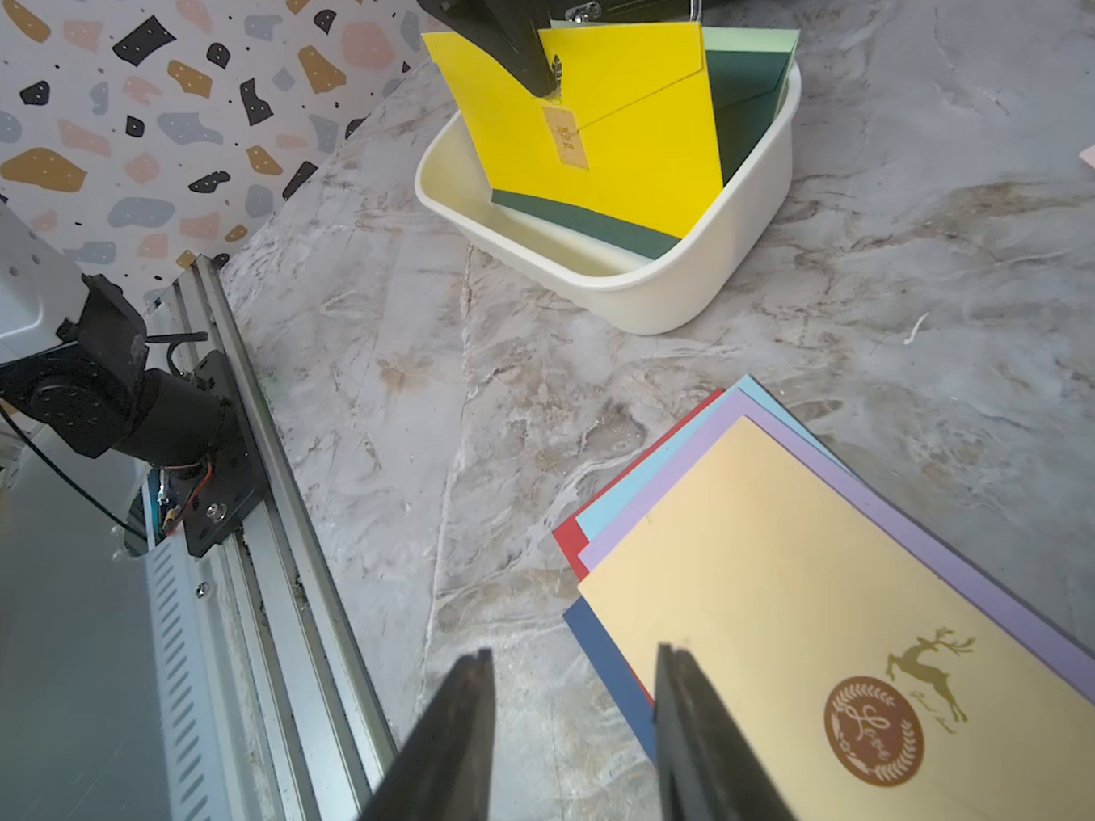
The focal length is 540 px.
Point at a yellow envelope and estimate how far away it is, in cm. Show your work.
Pixel: (610, 148)
Opposite edges: (570, 27), (578, 209)
Apparent span = √((578 − 570)² + (209 − 27)²) = 182 px
Actual span ≈ 10.3 cm
Depth = focal length × actual span ÷ apparent span = 540 × 10.3 ÷ 182 = 30.6 cm
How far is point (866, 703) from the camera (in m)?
0.193
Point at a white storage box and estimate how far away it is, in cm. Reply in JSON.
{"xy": [647, 296], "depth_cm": 26.6}
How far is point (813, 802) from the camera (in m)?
0.188
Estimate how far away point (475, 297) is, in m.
0.397
